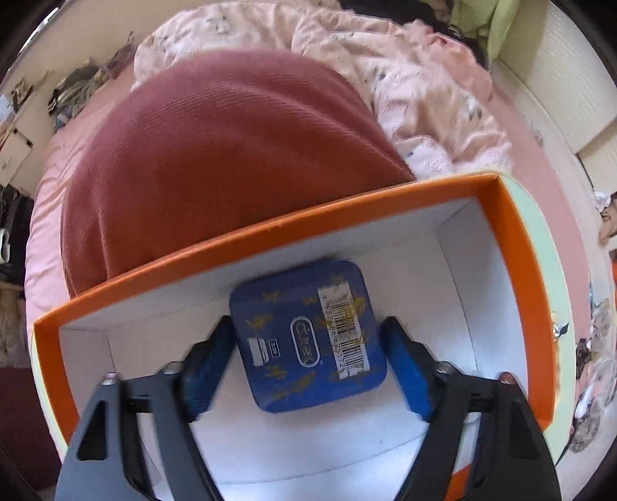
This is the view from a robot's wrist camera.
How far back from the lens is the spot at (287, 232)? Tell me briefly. It's 0.078m away.
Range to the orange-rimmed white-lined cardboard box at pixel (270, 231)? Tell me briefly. Approximately 0.074m.
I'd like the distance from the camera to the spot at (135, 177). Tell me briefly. That's 0.114m.
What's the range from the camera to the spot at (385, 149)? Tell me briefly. Approximately 0.154m.
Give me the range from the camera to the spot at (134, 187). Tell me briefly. That's 0.115m.
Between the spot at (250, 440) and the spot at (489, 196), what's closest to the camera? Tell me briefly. The spot at (489, 196) sits closer.
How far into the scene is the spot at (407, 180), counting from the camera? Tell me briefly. 0.152m, roughly.
